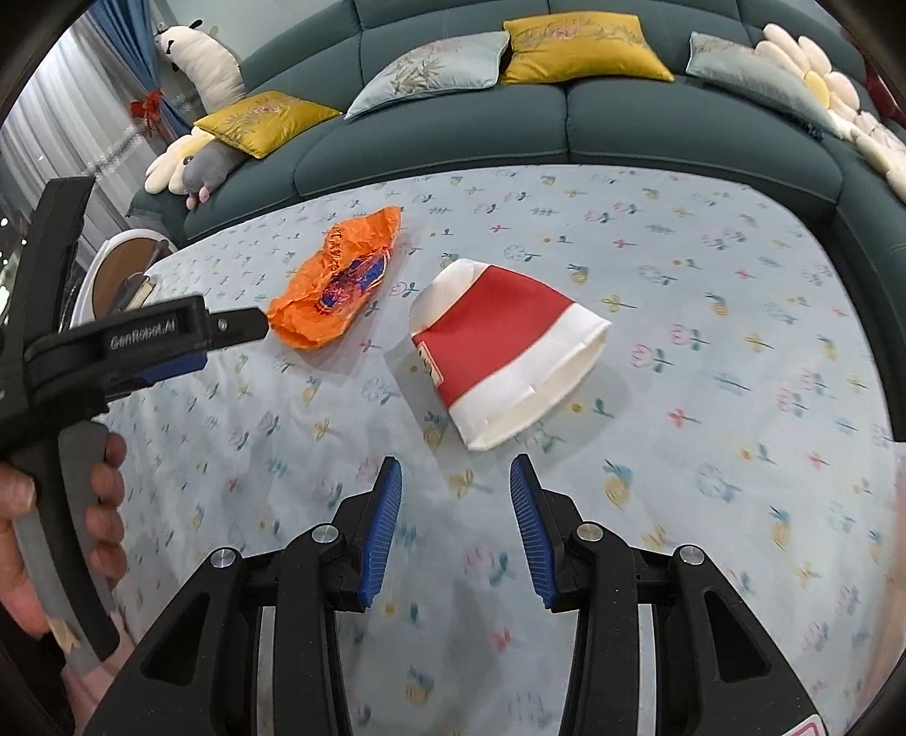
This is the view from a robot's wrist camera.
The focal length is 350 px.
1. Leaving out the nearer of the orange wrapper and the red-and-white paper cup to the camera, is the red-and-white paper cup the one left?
no
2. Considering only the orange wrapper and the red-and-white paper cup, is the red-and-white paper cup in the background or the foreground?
the foreground
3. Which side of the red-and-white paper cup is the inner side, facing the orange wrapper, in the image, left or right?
left
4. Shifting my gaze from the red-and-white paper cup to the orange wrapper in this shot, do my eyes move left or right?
left
